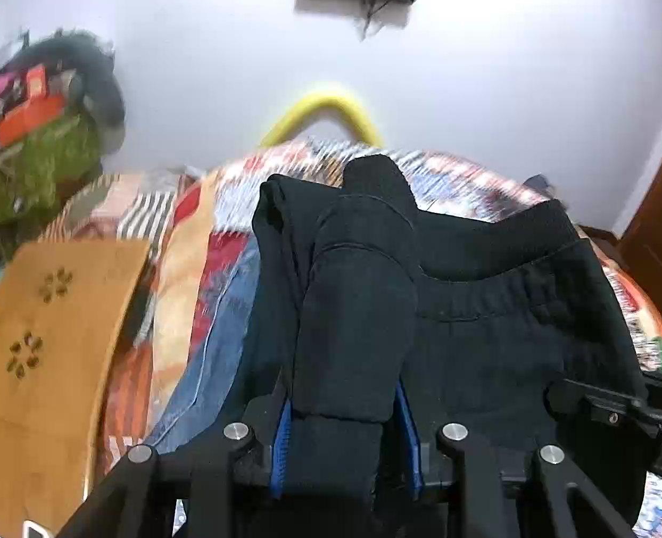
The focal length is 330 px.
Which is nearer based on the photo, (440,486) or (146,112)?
(440,486)

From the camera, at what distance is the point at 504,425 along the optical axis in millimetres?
128

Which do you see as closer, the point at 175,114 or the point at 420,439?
the point at 420,439

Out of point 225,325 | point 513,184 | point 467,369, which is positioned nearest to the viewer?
point 467,369

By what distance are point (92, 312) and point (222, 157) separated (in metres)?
1.068

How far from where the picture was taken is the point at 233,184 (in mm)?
508

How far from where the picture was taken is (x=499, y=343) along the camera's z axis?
14.6cm

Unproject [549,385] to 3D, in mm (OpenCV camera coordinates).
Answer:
(117, 61, 139)

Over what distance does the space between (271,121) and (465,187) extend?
2.956 ft

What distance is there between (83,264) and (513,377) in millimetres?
580

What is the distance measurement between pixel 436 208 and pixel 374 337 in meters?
0.509

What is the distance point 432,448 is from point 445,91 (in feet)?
4.628

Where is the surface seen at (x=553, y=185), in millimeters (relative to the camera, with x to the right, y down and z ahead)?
(1238, -490, 1491)

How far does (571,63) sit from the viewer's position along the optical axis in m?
0.988

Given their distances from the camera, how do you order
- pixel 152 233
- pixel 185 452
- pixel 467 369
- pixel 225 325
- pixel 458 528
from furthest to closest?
pixel 152 233 > pixel 225 325 > pixel 467 369 > pixel 185 452 > pixel 458 528

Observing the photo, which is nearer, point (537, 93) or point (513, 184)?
point (513, 184)

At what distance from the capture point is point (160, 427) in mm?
245

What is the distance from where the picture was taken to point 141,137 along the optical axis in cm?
114.9

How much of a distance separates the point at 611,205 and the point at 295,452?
248.5 cm

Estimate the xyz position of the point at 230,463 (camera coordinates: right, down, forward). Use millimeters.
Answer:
(-23, 43, 61)

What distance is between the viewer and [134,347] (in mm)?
410

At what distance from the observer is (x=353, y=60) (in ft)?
3.463

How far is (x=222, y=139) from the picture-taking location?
122.8 centimetres
